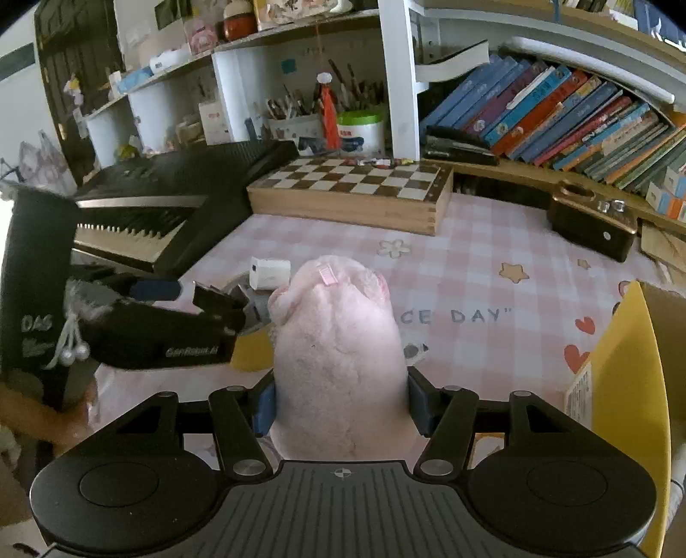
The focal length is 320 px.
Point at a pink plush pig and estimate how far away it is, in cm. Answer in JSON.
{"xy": [338, 343], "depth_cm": 11.0}
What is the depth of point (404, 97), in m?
0.404
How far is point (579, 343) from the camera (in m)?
0.236
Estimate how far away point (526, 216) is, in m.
0.401
